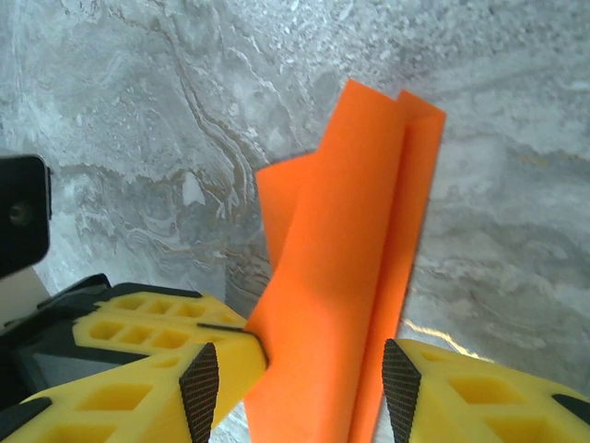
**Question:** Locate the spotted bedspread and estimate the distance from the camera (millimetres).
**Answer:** I don't see the spotted bedspread anywhere in the frame.

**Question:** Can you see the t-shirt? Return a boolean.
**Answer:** false

